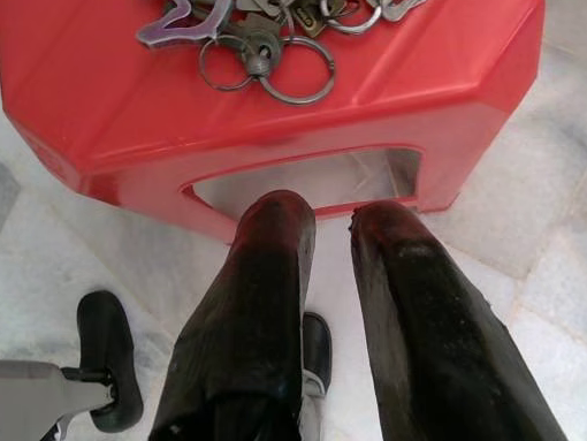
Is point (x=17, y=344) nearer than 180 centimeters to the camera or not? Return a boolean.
true

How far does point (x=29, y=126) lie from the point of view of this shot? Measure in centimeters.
23.6 centimeters

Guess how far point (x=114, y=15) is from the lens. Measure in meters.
0.227 meters

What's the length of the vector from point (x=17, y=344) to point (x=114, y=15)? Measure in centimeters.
66.0 centimeters

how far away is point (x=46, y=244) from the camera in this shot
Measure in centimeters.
72.0 centimeters

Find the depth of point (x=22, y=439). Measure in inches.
16.6 inches

